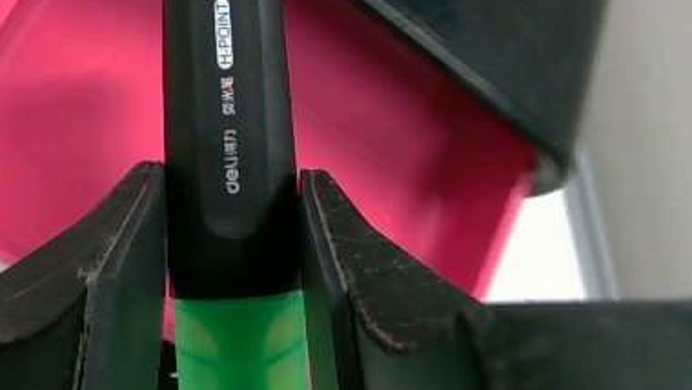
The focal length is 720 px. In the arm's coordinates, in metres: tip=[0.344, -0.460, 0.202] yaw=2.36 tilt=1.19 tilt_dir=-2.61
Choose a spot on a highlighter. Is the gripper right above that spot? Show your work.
Highlighter: at (232, 184)
Where the gripper would land: (239, 180)
Error right in the image ≈ -0.008 m
Error up in the image ≈ -0.003 m
Image right, in the arm's axes = (cos(yaw), sin(yaw)) = (cos(2.36), sin(2.36)) = (-0.710, 0.704)
Image up, in the arm's axes = (-sin(yaw), cos(yaw)) = (-0.704, -0.710)
Move = error right × image right + error up × image up = -0.008 × (-0.710, 0.704) + (-0.003) × (-0.704, -0.710) = (0.008, -0.004) m
Target = tip + move = (0.344, -0.460) + (0.008, -0.004) = (0.352, -0.464) m
Length of the move = √(0.008² + (-0.004)²) = 0.009 m
Lined up (within 0.02 m)? 0.009 < 0.02, so yes
